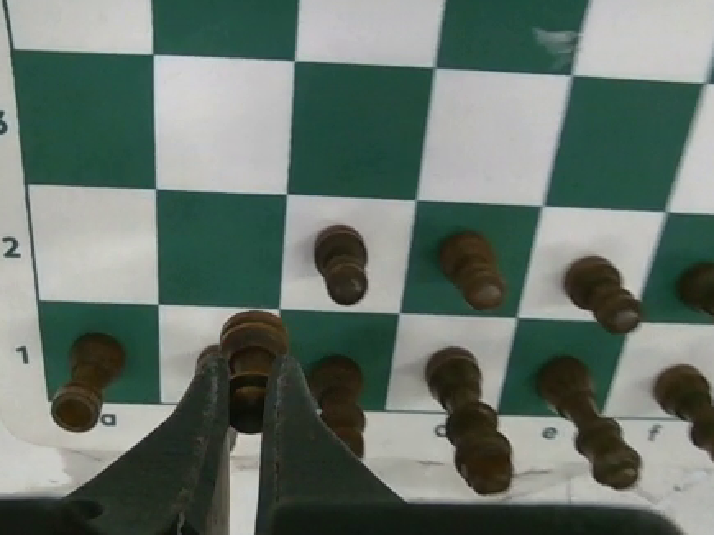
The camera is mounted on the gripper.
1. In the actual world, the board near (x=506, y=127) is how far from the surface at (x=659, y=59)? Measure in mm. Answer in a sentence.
That's roughly 42 millimetres.
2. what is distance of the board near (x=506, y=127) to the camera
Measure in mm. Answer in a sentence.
It's about 200 millimetres away.
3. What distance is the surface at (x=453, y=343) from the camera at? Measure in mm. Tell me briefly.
Looks like 229 millimetres.
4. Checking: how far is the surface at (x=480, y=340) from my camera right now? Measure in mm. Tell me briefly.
229 millimetres, roughly.
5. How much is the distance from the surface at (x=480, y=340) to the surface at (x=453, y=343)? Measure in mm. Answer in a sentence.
They're about 8 millimetres apart.
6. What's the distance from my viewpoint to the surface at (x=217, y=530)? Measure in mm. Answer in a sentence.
The camera is 66 millimetres from the surface at (x=217, y=530).
